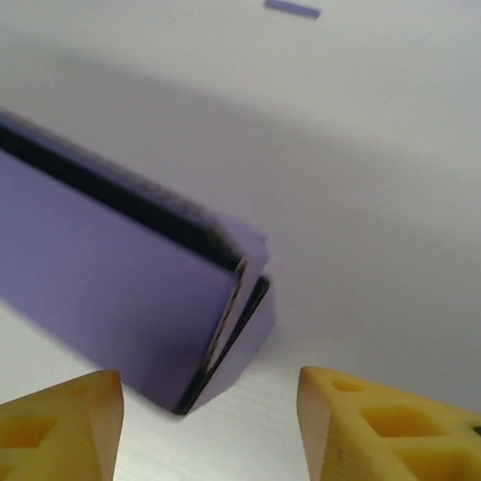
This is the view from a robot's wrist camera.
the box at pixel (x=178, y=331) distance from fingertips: 0.016 m
